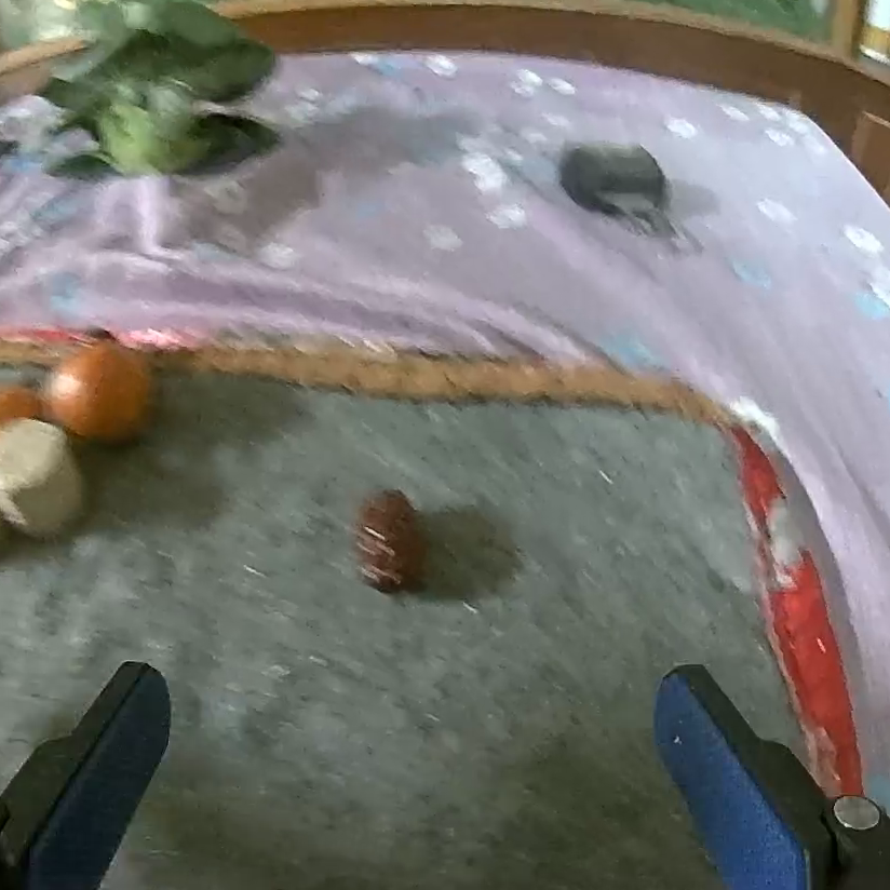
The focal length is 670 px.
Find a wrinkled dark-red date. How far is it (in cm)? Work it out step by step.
Location: (389, 541)
Endpoints: (392, 490), (392, 593)
Span in pixels = 593 − 490 = 103 px
True span ≈ 2.7 cm
Distance from the camera = focal length × true span / span in pixels = 670 × 2.7 / 103 = 17.6 cm
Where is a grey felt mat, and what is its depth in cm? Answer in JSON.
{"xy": [288, 697], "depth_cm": 15.4}
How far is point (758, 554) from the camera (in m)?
0.165
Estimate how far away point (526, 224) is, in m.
0.301
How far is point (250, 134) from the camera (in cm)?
38.0
